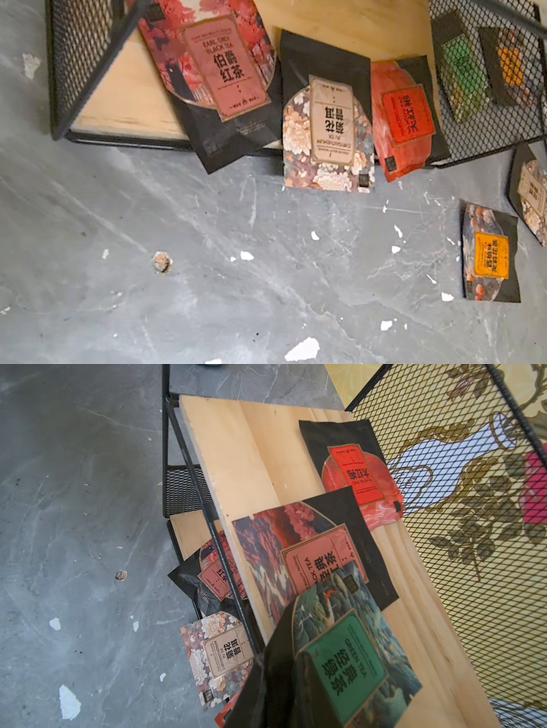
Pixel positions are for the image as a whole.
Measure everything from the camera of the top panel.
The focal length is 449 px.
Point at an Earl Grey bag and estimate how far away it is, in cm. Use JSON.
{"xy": [216, 64], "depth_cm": 23.8}
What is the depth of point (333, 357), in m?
0.290
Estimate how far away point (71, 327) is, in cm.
20.0
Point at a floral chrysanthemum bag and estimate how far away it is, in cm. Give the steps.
Position in the image: (330, 133)
Endpoints: (325, 44), (329, 190)
Size in the image = √((329 - 325)² + (190 - 44)²) = 146 px
Actual size ≈ 8.8 cm
Distance from the camera = focal length · actual size / size in the image = 449 · 8.8 / 146 = 27.1 cm
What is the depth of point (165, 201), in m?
0.233
